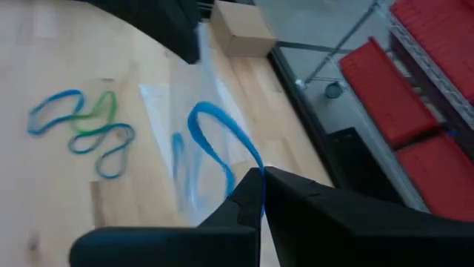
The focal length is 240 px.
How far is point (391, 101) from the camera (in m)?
1.154
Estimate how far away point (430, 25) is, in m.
0.981
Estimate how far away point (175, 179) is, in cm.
31.6
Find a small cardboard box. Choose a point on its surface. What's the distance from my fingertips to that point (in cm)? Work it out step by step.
Where the fingertips would meet: pixel (261, 175), depth ≈ 10.9 cm
Small cardboard box: pixel (246, 39), depth ≈ 46.8 cm
Forward = object depth − fingertip depth = 46.8 − 10.9 = 35.9 cm
Right of the fingertips ≈ 0.5 cm
Down from the fingertips ≈ -20.5 cm
Straight-line distance = √(forward² + right² + down²) = √(35.9² + 0.5² + (-20.5)²) = 41.3 cm
